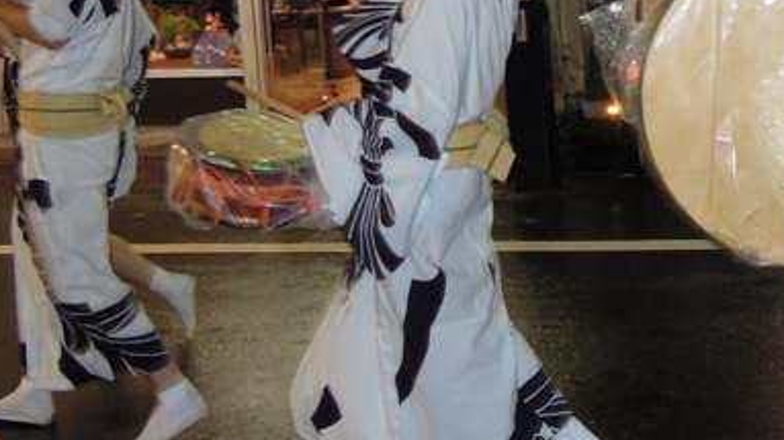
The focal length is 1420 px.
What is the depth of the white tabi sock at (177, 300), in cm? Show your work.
Opposite edges: (152, 271), (196, 327)
True span ≈ 21.2 cm
Span in pixels = sqrt((196 - 152)^2 + (327 - 271)^2) = 71 px
Depth = focal length * true span / span in pixels = 1420 * 21.2 / 71 = 424.0 cm
